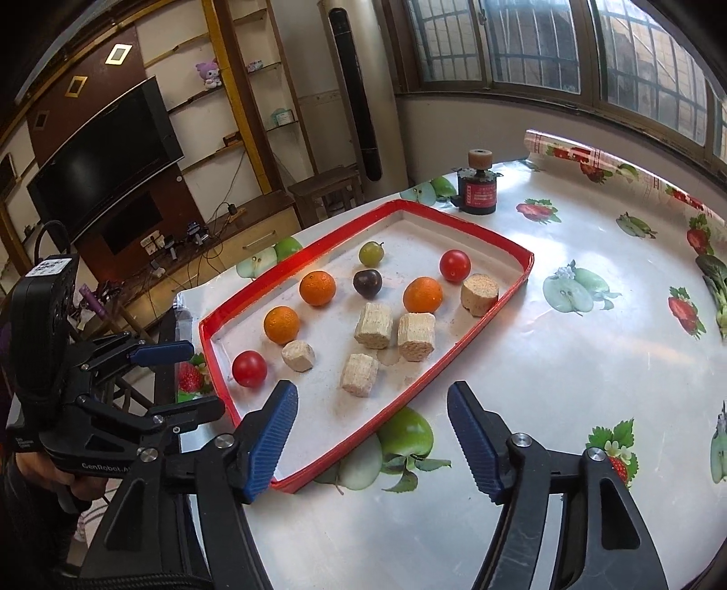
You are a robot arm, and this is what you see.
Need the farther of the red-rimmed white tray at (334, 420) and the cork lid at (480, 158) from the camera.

The cork lid is the farther one.

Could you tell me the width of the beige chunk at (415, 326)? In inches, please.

1.1 in wide.

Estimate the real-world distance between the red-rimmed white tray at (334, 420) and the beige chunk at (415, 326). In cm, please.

Around 9.3 cm, point to point.

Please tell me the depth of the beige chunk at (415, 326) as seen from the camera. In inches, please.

It's about 8.2 in away.

